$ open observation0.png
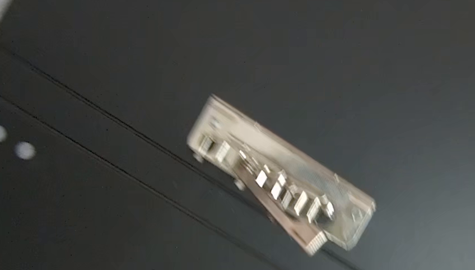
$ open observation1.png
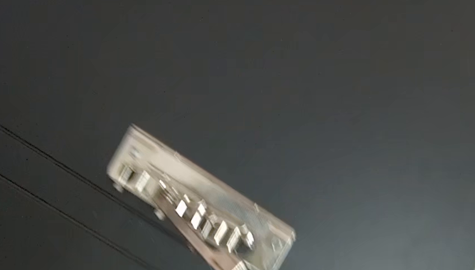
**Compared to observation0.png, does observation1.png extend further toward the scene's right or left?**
right

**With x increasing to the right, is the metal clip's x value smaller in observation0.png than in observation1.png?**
no

